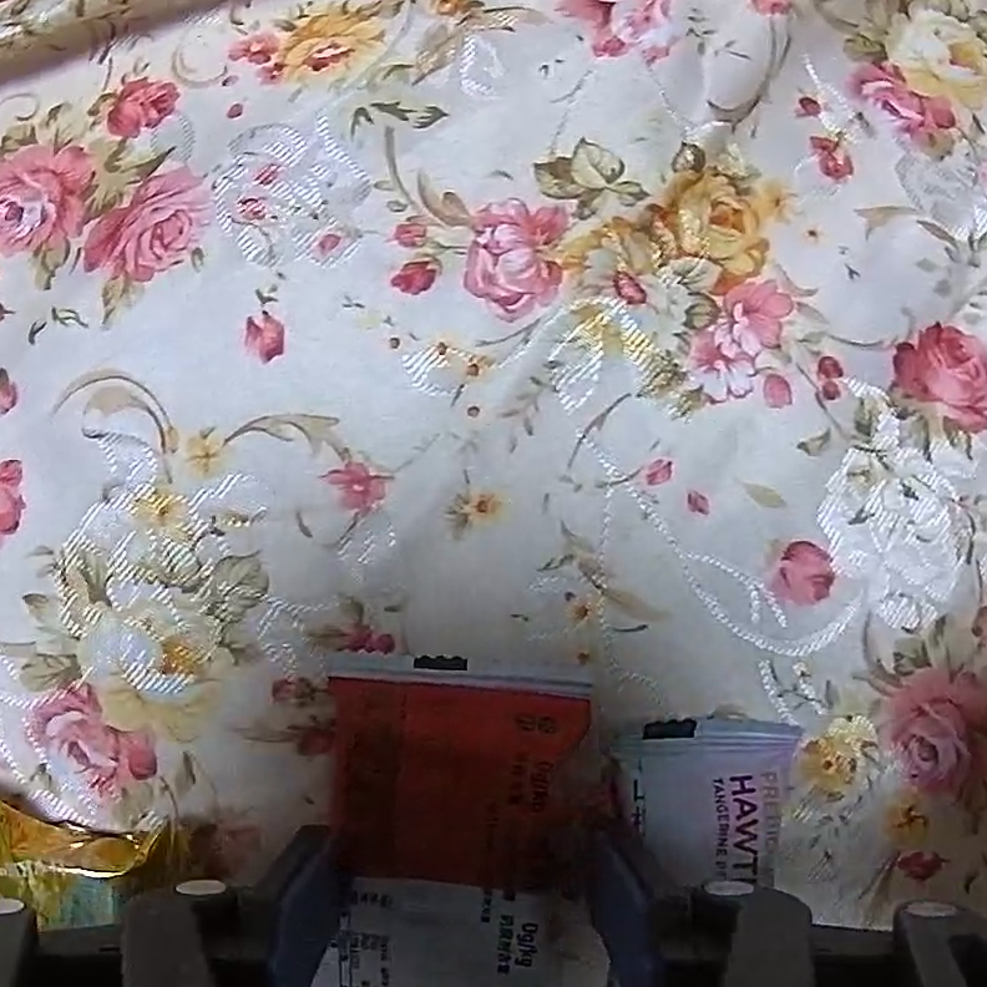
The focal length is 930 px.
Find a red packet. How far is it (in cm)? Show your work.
Pixel: (450, 759)
Opposite edges: (335, 758), (554, 783)
Apparent size = √((554 - 335)² + (783 - 758)²) = 220 px
Actual size ≈ 4.0 cm
Depth = focal length · actual size / apparent size = 930 · 4.0 / 220 = 16.9 cm
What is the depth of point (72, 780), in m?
0.171
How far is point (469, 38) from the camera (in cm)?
17.4
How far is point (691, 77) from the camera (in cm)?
17.2
